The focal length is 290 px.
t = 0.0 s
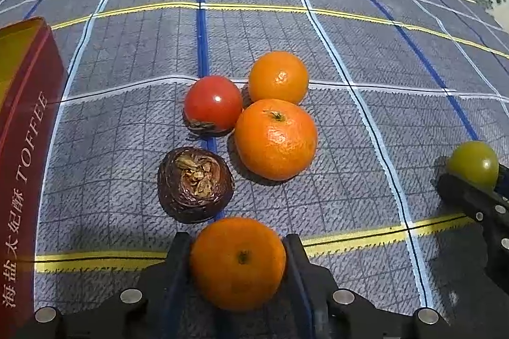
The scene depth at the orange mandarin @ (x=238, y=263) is 4 in.
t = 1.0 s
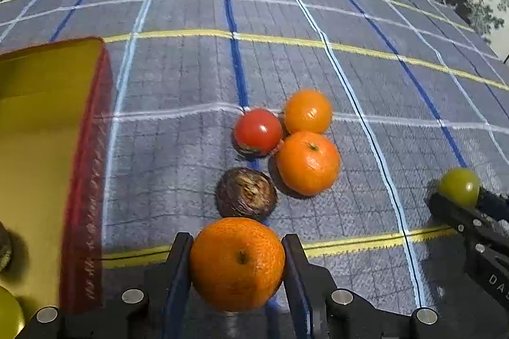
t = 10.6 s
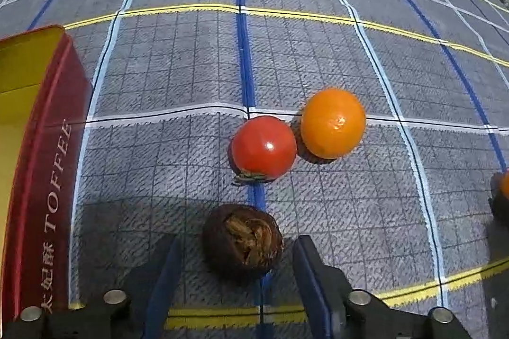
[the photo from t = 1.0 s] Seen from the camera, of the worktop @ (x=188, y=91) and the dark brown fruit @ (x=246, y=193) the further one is the worktop.
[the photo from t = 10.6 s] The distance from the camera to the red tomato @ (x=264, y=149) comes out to 5 in.
